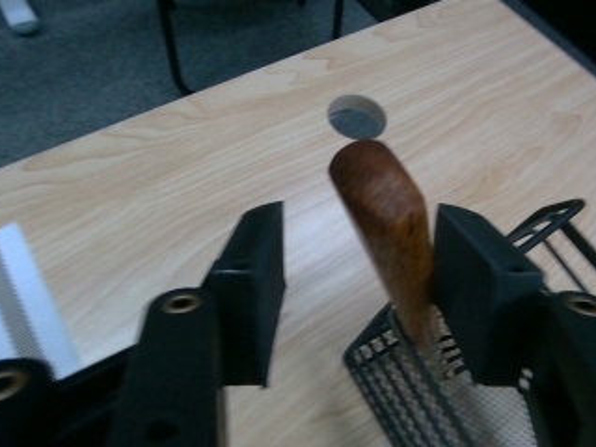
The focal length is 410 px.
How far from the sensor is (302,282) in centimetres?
26.3

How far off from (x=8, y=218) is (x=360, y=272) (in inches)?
9.01

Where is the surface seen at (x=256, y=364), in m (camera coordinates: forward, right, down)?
(0.079, -0.008, 0.027)

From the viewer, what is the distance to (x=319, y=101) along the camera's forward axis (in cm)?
33.6

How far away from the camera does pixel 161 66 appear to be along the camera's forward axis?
115.5 centimetres

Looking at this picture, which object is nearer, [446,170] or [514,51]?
[446,170]

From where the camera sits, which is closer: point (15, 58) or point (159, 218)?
point (159, 218)

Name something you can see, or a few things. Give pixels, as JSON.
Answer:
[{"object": "brown wooden handle", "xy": [388, 228]}]

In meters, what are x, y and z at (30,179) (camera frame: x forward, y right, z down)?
(0.282, -0.179, -0.029)

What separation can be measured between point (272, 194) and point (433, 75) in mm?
196

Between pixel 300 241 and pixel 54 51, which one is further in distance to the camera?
pixel 54 51

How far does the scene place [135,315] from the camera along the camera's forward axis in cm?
24.5

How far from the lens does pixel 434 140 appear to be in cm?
32.7

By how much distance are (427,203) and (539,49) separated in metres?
0.241

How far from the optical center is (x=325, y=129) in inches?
12.70

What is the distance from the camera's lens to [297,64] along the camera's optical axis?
1.164ft

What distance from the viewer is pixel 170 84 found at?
1125 millimetres

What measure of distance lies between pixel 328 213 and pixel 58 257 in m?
0.175
